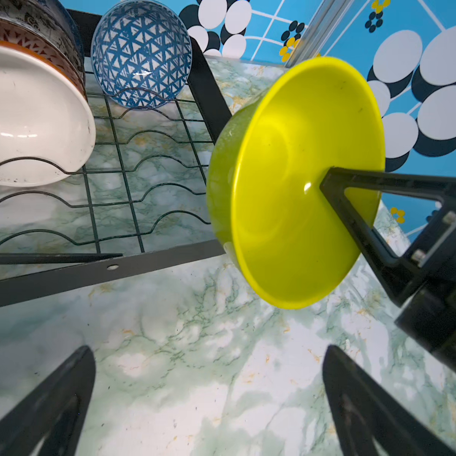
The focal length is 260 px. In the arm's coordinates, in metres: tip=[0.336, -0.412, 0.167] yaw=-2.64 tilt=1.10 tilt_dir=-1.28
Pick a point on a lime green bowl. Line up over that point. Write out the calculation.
Lime green bowl: pixel (293, 189)
Where the gripper would land: (135, 379)
Error right in the picture ≈ 0.067 m
Error up in the picture ≈ 0.099 m
Picture right, in the arm's axes = (cos(yaw), sin(yaw)) = (cos(-2.64), sin(-2.64)) = (-0.877, -0.481)
Picture up, in the arm's axes = (-sin(yaw), cos(yaw)) = (0.481, -0.877)
Move = error right · picture right + error up · picture up = 0.067 · (-0.877, -0.481) + 0.099 · (0.481, -0.877) = (-0.011, -0.119) m
Goal = tip + move = (0.336, -0.412) + (-0.011, -0.119) = (0.325, -0.531) m
Length of the move = √((-0.011)² + (-0.119)²) = 0.120 m
Lined up before moving (within 0.02 m)? 0.120 ≥ 0.02, so no
